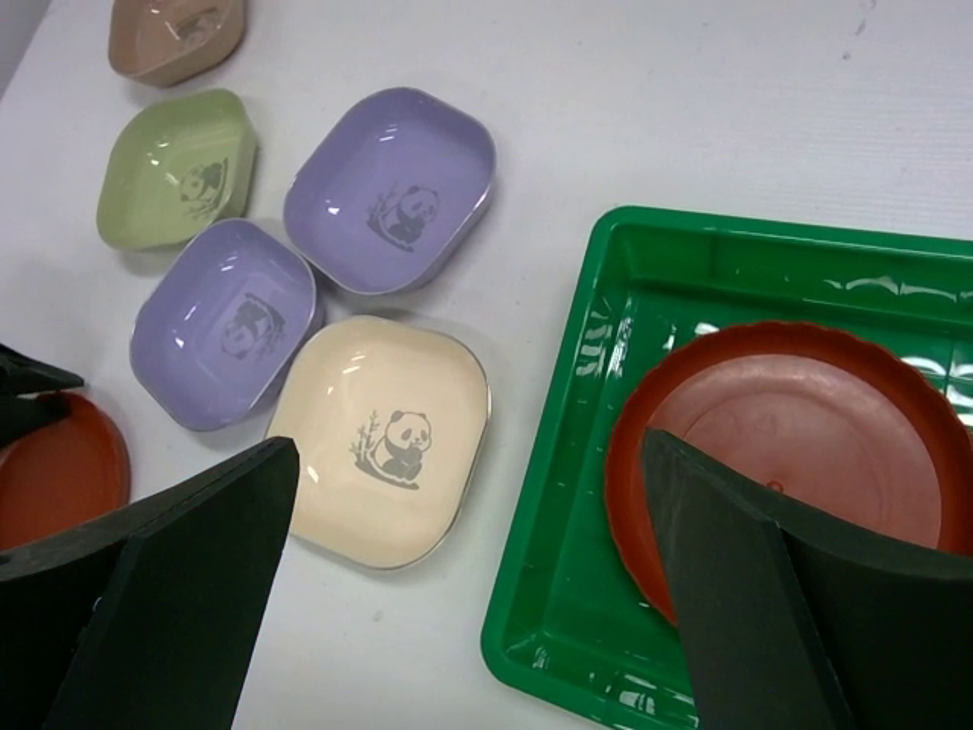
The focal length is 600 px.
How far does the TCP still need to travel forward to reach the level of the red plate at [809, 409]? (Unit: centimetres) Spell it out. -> ten centimetres
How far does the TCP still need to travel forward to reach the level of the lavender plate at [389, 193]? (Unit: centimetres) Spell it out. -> thirty-one centimetres
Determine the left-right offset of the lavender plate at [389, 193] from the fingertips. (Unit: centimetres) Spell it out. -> left by seven centimetres
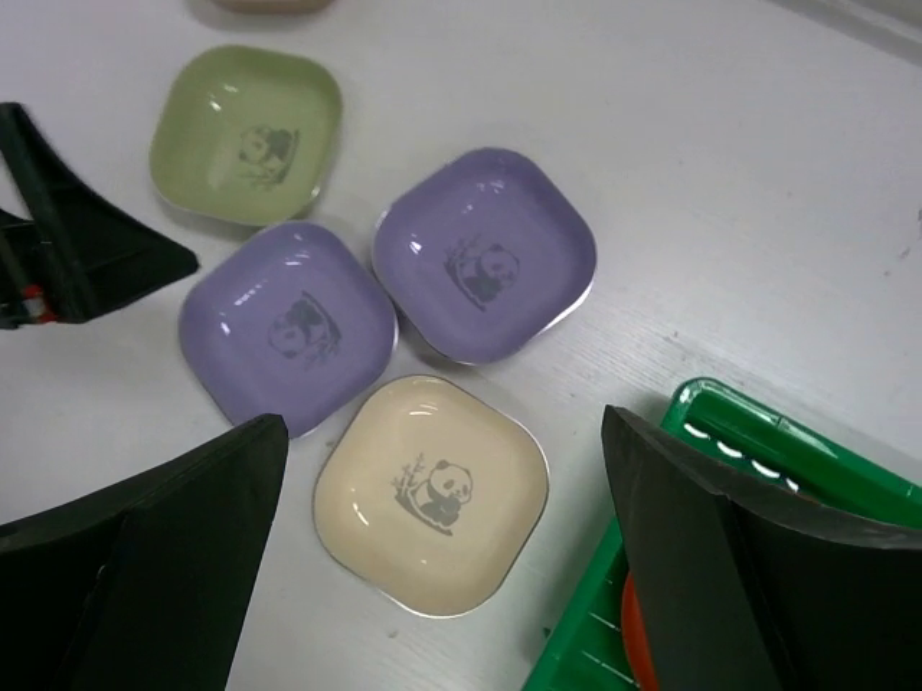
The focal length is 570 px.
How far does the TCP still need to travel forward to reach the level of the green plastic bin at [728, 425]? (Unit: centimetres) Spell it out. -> twelve centimetres
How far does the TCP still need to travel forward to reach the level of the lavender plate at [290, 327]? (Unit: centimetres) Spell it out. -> twenty-two centimetres
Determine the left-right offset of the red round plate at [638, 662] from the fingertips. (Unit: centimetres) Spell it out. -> right by twelve centimetres
